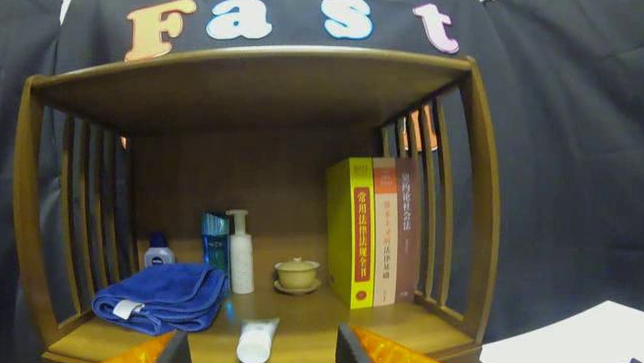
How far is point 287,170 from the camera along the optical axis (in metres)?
0.663

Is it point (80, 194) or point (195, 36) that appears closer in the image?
point (80, 194)

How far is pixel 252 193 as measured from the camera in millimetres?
643

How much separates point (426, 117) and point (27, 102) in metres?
0.603

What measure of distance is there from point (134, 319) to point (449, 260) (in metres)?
0.450

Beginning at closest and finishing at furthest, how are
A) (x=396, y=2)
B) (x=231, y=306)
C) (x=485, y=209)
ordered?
(x=485, y=209), (x=231, y=306), (x=396, y=2)

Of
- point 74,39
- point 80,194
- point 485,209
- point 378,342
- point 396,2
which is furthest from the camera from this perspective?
point 396,2

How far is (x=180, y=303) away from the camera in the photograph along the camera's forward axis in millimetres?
374

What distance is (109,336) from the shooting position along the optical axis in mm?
312

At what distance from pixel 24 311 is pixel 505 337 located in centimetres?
178.1

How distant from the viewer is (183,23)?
99.7 cm

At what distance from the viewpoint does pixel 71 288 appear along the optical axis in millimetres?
331

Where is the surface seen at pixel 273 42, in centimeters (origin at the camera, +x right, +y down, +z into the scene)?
(-15.1, -58.1, 105.8)

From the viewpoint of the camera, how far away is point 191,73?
1.149 feet

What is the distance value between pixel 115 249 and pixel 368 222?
449 millimetres

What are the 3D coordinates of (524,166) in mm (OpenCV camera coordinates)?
(881, -93, 1177)

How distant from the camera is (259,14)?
1.060m

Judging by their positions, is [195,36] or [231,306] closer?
[231,306]

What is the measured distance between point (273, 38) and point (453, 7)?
3.183 feet

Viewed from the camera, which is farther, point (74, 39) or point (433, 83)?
point (74, 39)

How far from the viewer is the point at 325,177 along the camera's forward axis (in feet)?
2.205

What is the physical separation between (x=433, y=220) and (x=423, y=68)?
25.5 centimetres

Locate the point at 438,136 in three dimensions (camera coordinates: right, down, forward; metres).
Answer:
(0.176, -0.078, 0.456)
